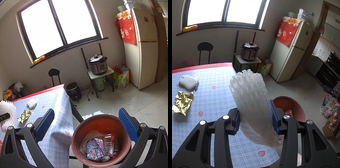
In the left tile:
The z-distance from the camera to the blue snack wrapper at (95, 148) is 0.28 metres.
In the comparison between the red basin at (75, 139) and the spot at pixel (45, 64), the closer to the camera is the red basin at (75, 139).
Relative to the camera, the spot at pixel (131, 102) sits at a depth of 1.10 metres.
